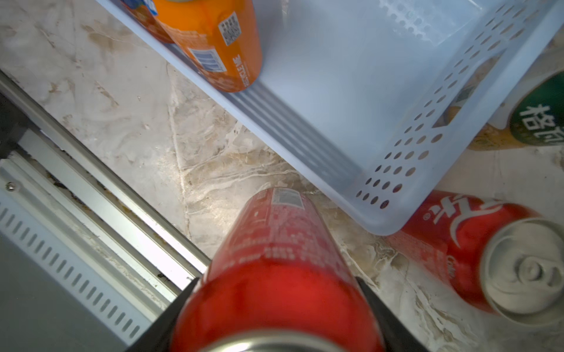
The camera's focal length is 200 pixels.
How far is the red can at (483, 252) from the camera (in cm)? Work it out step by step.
Actual span ≈ 6.0 cm
Endpoints: (466, 301), (502, 201)
Apparent span = sqrt((502 - 466)^2 + (301 - 201)^2) = 106 px
Depth = focal length * actual span / apparent span = 200 * 6.0 / 106 = 11.3 cm
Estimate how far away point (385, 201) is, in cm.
15.3
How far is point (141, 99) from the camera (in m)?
0.222
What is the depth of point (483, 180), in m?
0.214
